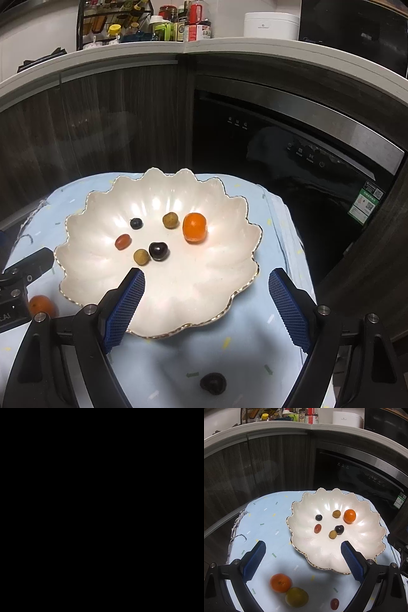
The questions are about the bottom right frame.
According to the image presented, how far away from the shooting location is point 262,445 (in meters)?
0.337

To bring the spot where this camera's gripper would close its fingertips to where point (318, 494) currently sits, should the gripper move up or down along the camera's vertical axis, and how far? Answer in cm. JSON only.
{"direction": "up", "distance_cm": 9.5}

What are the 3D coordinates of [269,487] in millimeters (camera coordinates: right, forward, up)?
(-205, 501, 129)

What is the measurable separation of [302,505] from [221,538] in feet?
1.709

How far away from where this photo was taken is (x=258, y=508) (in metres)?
0.344

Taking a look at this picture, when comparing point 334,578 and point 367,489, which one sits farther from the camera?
point 367,489

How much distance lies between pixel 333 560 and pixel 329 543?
0.051m

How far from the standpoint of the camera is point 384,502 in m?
0.380

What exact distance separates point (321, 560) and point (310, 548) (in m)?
0.043

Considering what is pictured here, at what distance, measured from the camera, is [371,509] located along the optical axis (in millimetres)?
352

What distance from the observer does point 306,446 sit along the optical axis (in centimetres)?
51.8

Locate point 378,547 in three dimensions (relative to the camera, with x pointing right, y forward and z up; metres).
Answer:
(0.190, 0.182, -0.093)

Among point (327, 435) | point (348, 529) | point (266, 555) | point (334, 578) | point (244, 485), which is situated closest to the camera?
point (334, 578)

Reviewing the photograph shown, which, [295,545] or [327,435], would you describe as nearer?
[295,545]

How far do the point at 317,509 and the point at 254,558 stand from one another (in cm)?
27.3

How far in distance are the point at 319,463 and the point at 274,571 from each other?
62.1 cm

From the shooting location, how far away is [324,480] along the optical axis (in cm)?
62.3

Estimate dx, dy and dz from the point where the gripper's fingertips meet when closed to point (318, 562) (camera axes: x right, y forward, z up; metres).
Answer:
(0.032, 0.052, -0.067)

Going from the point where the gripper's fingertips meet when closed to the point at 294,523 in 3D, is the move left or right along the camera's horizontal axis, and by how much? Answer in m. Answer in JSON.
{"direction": "left", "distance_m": 0.025}

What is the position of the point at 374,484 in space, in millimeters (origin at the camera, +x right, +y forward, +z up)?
(350, 386, 132)

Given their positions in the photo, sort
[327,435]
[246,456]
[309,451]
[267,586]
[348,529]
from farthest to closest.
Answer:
[309,451] → [327,435] → [246,456] → [348,529] → [267,586]

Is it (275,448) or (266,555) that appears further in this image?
(275,448)

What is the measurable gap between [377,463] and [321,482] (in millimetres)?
404

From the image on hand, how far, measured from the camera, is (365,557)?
0.618 ft

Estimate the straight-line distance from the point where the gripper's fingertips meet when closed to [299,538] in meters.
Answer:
0.105

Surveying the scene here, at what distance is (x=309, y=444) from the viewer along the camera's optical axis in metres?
0.524

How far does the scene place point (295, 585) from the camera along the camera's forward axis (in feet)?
0.557
